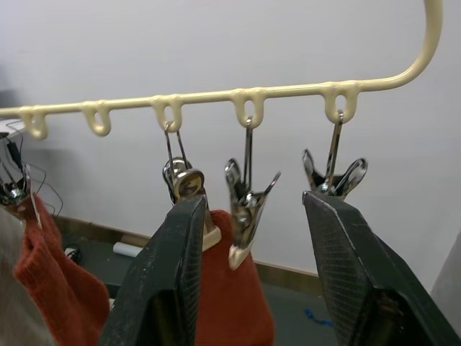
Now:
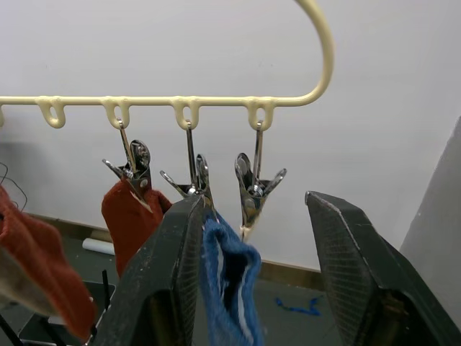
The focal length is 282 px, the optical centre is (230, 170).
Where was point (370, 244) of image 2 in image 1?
on the gripper
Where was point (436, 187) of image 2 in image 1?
out of view
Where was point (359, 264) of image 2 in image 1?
on the gripper
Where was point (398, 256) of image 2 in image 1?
on the gripper
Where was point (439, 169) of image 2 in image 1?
out of view
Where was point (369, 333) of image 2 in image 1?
on the gripper
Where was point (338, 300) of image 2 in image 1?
on the gripper
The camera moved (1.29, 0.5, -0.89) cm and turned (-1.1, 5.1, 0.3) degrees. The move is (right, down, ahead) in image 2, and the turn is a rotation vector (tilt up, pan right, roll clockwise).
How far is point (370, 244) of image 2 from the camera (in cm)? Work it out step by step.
Match in image 1: it moves with the camera, so can't triangulate
Depth by eye ≈ 6.9 cm
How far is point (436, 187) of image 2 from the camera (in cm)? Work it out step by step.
Match in image 1: out of view, so can't triangulate
Depth by eye ≈ 71.3 cm
